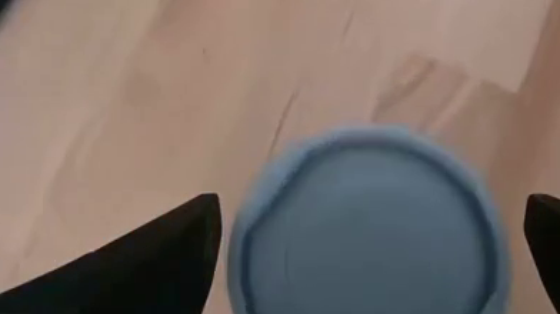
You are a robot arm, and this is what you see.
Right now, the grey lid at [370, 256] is 0.5 in from the gripper tips.
